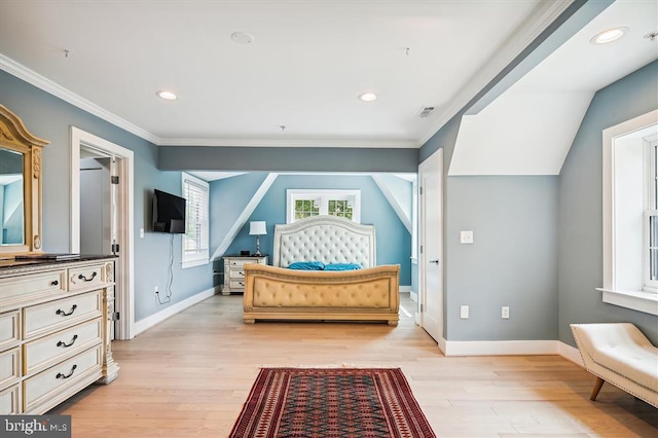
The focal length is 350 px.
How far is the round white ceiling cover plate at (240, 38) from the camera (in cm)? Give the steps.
Edge pixels: (230, 35), (253, 40)
Real span ≈ 14.1 cm
Apparent span = √((253 − 230)² + (40 − 35)²) = 24 px
Depth = focal length × real span / apparent span = 350 × 14.1 / 24 = 205.6 cm
